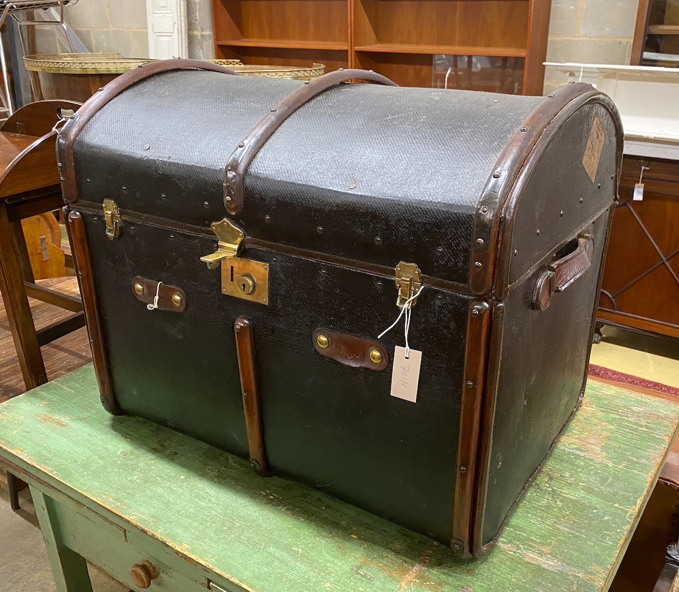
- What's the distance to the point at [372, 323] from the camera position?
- Roughly 1.54 m
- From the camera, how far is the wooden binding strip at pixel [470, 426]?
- Roughly 1.47 m
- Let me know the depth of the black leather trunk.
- Roughly 1.54 m
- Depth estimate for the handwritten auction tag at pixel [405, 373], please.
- Roughly 1.52 m
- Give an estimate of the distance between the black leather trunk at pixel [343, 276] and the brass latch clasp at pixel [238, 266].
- Roughly 0.21 m
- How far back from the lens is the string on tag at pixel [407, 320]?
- Roughly 1.49 m
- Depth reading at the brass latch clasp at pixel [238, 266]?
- Roughly 1.65 m
